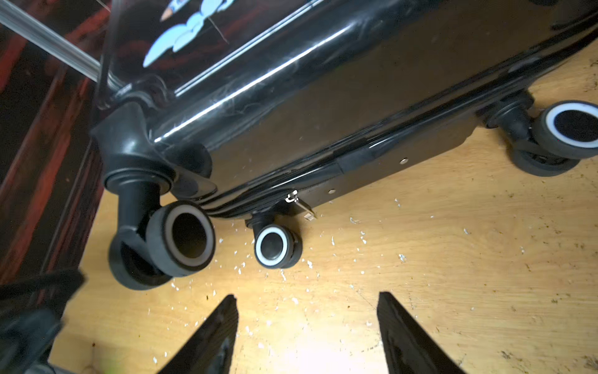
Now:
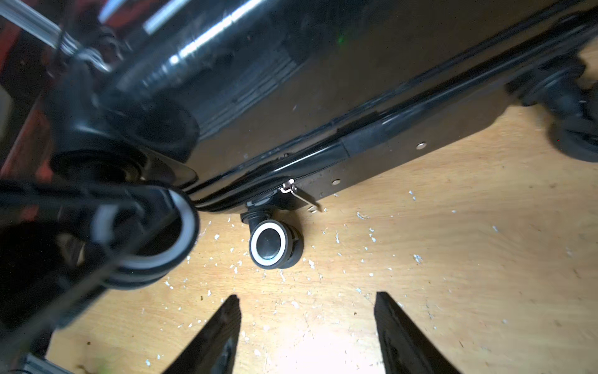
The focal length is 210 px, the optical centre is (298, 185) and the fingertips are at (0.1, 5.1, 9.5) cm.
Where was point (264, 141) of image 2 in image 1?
[273, 161]
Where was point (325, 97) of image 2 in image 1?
[322, 128]
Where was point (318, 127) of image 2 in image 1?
[318, 151]
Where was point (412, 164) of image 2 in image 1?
[397, 176]
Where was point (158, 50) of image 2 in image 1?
[201, 99]
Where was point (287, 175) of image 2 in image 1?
[292, 187]
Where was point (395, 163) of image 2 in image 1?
[383, 175]
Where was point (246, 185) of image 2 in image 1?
[256, 196]
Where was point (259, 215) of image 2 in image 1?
[262, 221]
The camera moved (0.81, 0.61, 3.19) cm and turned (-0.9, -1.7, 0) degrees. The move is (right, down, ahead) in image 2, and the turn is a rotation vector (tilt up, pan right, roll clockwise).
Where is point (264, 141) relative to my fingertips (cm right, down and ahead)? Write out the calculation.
Match in image 1: (273, 161)
Lens distortion: small, but non-square pixels can throw off triangulation
Depth ≈ 12.8 cm
Right of the camera = (x − centre x) × depth ÷ focal length = (264 − 298) × 12.8 ÷ 210 = -2.1 cm
Down from the camera = (y − centre y) × depth ÷ focal length = (141 − 185) × 12.8 ÷ 210 = -2.7 cm
From the fingertips = (right, down, depth) − fingertips = (-2.1, -2.7, 12.8) − (0.1, 5.1, 9.5) = (-2.2, -7.8, 3.3) cm
Between the fingers? no
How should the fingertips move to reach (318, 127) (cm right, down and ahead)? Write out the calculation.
Match in image 1: (318, 151)
Lens distortion: small
Without the rotation = (318, 151) rotated by (0.9, 1.7, 0) degrees = (324, 147)
Shift in y = 147 − 127 = 20 px
Pixels from centre = 147 − 185 = -38 px
Depth = (focal length × move down − pixels from centre × move ahead) ÷ shift = (210 × 0.61 − (-38) × 3.19) ÷ 20 = (128.1 − (-121.22)) ÷ 20 = 249.32 ÷ 20 = 12.5 cm
Right of the camera ≈ 1.2 cm
Down from the camera ≈ -3.2 cm
From the fingertips = (right, down, depth) − fingertips = (1.2, -3.2, 12.5) − (0.1, 5.1, 9.5) = (1.1, -8.3, 3.0) cm
Between the fingers? no
